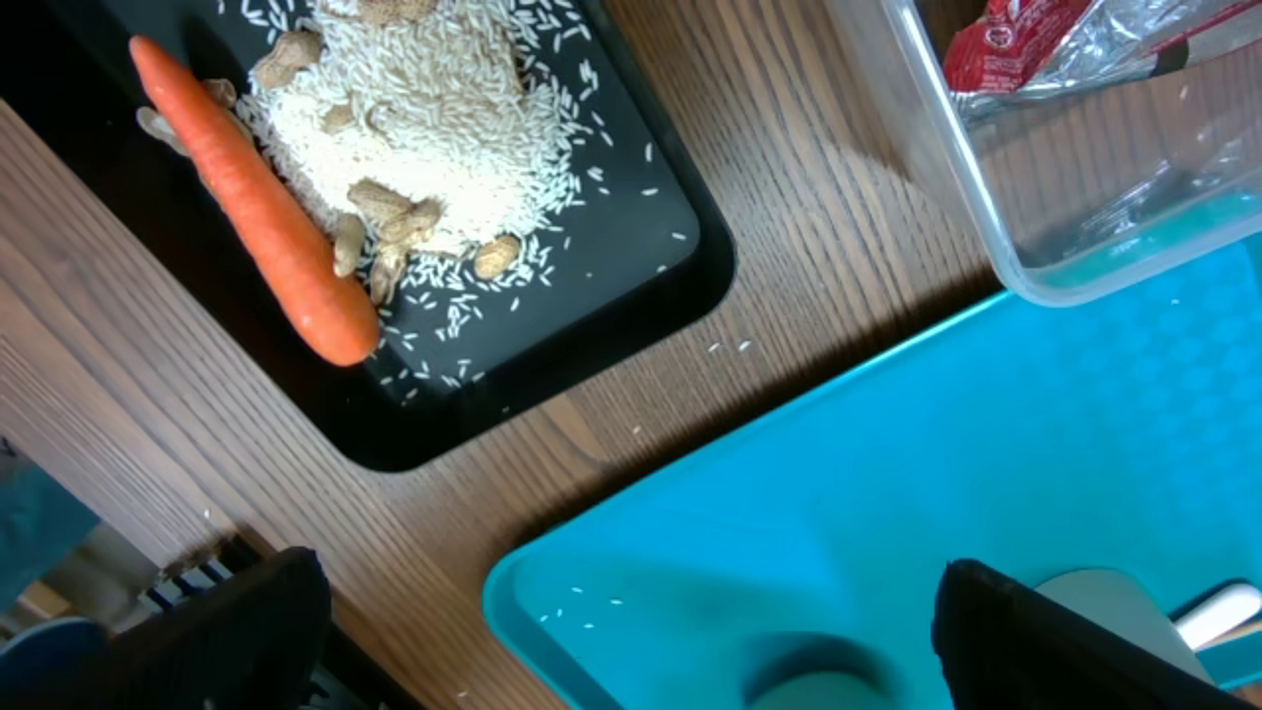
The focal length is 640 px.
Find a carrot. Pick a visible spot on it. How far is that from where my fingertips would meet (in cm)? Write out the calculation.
Where the fingertips would meet: pixel (627, 583), depth ≈ 9.5 cm
Carrot: pixel (259, 198), depth ≈ 24.1 cm
Ahead = object depth - fingertip depth = 24.1 - 9.5 = 14.6 cm
Right of the fingertips ≈ -14.1 cm
Down from the fingertips ≈ -9.4 cm
Total distance = sqrt(ahead^2 + right^2 + down^2) = sqrt(14.6^2 + (-14.1)^2 + (-9.4)^2) = 22.4 cm
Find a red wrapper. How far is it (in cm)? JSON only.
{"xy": [1016, 42], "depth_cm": 19.5}
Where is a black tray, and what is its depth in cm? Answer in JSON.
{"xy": [661, 245], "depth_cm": 26.9}
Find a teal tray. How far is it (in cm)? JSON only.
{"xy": [789, 515], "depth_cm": 33.0}
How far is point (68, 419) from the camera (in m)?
0.314
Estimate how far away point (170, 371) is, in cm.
30.2
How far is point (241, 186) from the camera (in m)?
0.238
